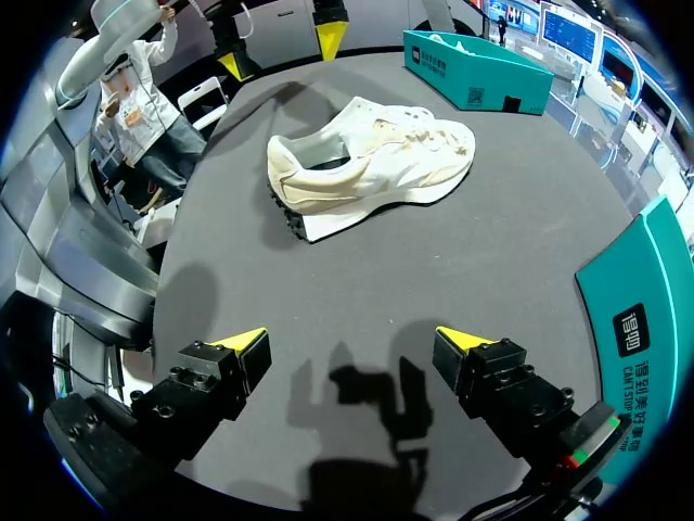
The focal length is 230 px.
Of the surface at (440, 77) and the shoe at (369, 163), which has the smaller depth?
1) the surface at (440, 77)
2) the shoe at (369, 163)
2

does the surface at (310, 128) sit closer to the lens than the surface at (308, 233) does
1) Yes
2) No
2

Of the surface at (410, 236) and the surface at (433, 402), which has the smaller depth?
1) the surface at (410, 236)
2) the surface at (433, 402)
2

Need depth of the surface at (253, 269) from the camera.
1) 63 millimeters
2) 131 millimeters
3) 269 millimeters
4) 555 millimeters
3

Could you estimate how far the surface at (232, 263) is from the camera?
1) 130 millimeters
2) 278 millimeters
2

Between the surface at (410, 236) and the shoe at (369, 163), what's the distance?
1) 98 millimeters
2) 598 millimeters
3) 327 millimeters
4) 179 millimeters
1

